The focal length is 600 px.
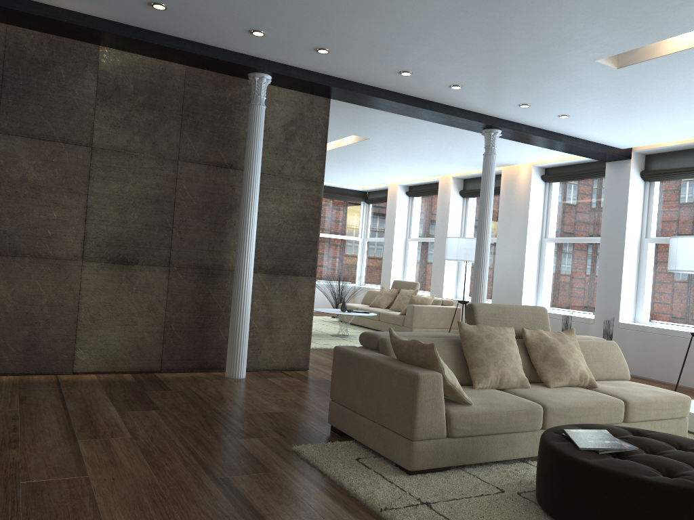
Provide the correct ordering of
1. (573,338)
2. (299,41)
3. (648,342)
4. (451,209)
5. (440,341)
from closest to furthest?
(440,341) → (573,338) → (299,41) → (648,342) → (451,209)

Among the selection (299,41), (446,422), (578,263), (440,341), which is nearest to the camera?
(446,422)

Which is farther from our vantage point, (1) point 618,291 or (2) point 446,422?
(1) point 618,291

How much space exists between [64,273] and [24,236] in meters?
0.44

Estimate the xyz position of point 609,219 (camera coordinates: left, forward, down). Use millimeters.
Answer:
(-3659, 8374, -571)

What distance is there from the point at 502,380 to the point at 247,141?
323cm

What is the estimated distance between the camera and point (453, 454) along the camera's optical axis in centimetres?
343

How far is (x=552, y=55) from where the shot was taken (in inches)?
194

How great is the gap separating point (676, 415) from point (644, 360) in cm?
362

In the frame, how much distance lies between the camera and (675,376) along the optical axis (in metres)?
7.39

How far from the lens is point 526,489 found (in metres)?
3.23

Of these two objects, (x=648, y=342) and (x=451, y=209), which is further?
(x=451, y=209)

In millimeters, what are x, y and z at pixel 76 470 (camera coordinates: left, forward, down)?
(1370, 3041, 1068)

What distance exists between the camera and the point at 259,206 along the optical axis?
6.05 meters

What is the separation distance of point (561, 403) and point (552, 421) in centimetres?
15

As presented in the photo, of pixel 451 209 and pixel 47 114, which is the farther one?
pixel 451 209

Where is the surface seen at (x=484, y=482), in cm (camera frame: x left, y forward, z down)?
(-75, 330, 122)

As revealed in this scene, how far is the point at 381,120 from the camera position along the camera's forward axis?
24.8 ft

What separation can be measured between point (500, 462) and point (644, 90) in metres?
3.88

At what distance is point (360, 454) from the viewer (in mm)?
3613

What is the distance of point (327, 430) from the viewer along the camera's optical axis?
415 centimetres

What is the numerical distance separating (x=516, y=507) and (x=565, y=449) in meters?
0.40

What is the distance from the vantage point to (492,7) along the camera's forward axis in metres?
4.13
